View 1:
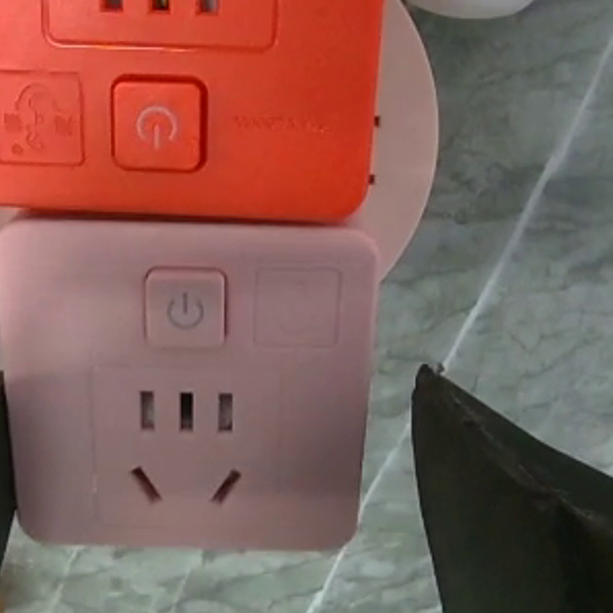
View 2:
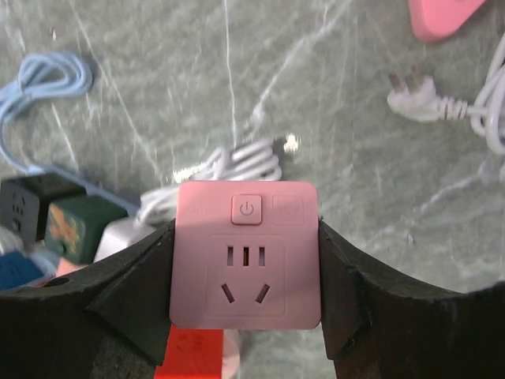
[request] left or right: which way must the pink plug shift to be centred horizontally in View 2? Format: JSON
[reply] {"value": "left"}
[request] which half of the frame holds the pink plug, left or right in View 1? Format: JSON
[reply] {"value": "left"}
